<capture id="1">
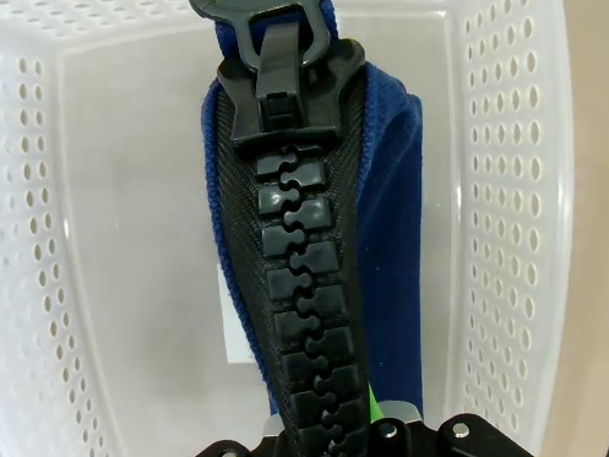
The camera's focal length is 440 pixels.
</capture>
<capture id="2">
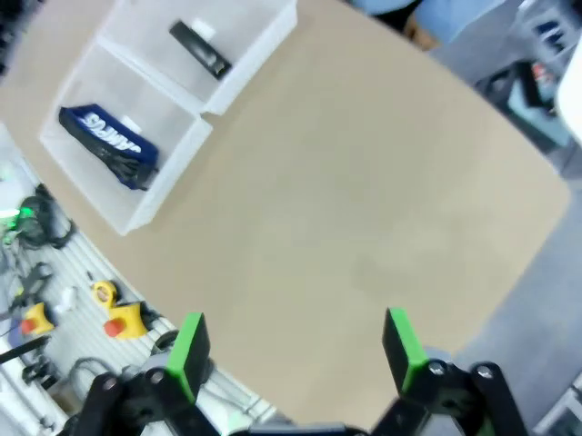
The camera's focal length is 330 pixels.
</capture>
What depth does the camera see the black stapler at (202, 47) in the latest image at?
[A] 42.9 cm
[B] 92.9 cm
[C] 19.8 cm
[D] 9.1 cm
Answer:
A
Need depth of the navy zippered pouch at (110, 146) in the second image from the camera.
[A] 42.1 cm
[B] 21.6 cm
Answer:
A
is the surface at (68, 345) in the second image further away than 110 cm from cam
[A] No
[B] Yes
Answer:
A
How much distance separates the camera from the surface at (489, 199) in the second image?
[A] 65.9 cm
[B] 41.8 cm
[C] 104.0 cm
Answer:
B
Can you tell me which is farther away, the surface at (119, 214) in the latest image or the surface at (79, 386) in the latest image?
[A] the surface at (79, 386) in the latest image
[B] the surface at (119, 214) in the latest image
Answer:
A
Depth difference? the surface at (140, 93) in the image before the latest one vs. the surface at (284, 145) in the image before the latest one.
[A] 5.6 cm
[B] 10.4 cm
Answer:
B
